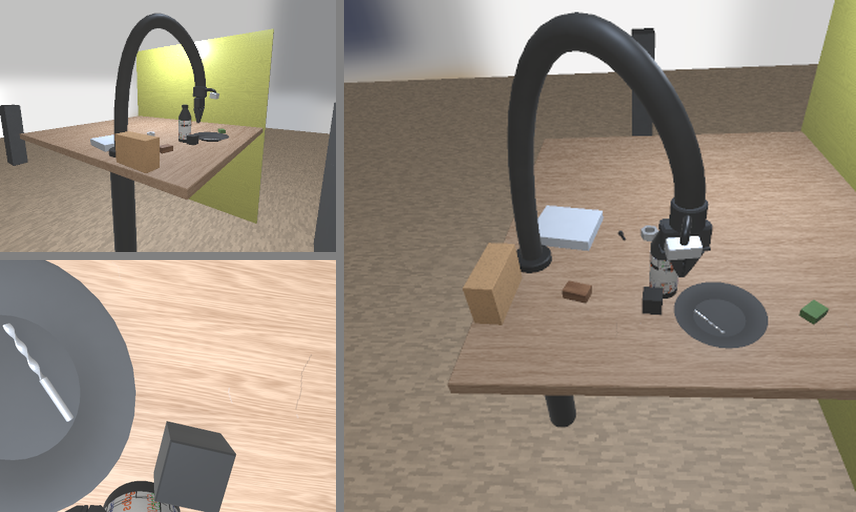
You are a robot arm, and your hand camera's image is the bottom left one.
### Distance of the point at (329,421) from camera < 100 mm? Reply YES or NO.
NO

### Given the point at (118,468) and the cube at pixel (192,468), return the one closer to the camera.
The cube at pixel (192,468)

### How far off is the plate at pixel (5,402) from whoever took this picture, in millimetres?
Roughly 191 mm

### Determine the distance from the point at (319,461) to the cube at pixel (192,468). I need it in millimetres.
Roughly 106 mm

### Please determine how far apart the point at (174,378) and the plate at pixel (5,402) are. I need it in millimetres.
Roughly 115 mm

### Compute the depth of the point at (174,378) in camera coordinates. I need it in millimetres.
Roughly 200 mm

